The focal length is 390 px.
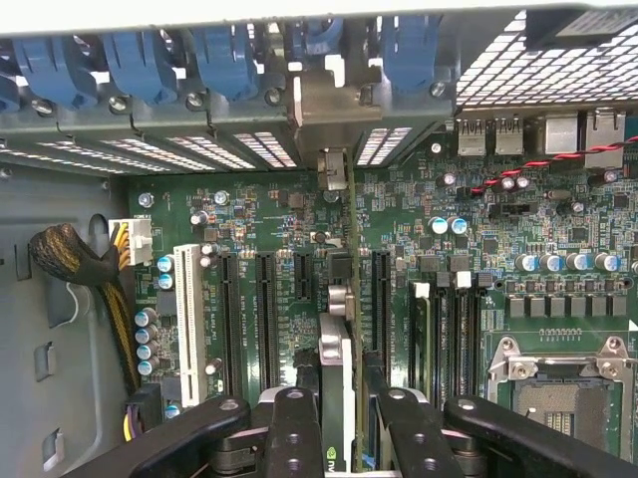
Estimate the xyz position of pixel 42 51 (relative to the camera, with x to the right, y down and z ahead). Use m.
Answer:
(-0.060, -0.042, 0.085)

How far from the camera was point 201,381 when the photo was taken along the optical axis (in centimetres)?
21.0

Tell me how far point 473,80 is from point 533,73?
0.019m

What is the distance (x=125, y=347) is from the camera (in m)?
0.209

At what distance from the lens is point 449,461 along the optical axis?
74 mm

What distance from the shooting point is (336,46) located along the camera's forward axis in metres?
0.091

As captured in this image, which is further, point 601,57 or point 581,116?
point 581,116

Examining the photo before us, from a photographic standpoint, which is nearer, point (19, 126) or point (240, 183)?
point (19, 126)

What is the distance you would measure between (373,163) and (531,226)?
9.1 centimetres

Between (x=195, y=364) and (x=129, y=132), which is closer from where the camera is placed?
(x=129, y=132)

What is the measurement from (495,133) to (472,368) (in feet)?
0.398

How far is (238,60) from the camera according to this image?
85mm

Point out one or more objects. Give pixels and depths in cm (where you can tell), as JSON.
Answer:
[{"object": "gpu", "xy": [337, 329]}, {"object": "motherboard", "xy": [249, 230], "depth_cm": 21.1}]

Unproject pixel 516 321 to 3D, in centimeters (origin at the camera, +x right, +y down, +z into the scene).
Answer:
(10.6, 4.1, 20.8)

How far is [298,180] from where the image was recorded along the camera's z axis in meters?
0.208

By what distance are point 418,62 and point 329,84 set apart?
0.023 m

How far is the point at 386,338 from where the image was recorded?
8.16 inches

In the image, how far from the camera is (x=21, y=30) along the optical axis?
0.060 meters
